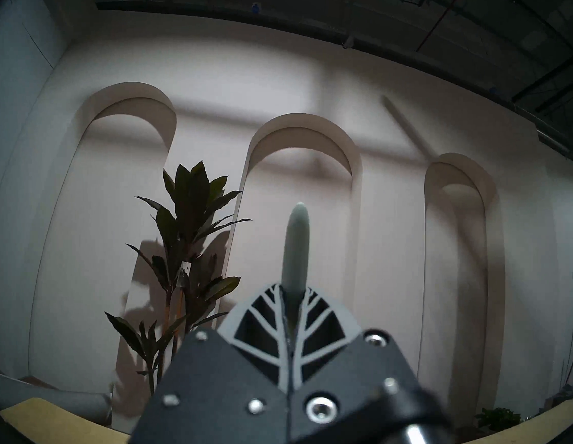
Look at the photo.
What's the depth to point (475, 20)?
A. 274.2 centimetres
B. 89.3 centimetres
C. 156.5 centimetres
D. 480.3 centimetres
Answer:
A
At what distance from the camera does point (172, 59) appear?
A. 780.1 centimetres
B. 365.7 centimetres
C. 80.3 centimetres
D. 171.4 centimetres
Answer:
D
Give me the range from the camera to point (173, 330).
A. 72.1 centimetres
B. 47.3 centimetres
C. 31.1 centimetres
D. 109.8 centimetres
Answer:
D
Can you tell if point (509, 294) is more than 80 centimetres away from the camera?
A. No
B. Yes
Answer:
B
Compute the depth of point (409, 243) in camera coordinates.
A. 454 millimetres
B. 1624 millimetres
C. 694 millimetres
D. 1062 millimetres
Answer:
B
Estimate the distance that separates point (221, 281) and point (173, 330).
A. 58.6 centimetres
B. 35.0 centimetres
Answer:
B
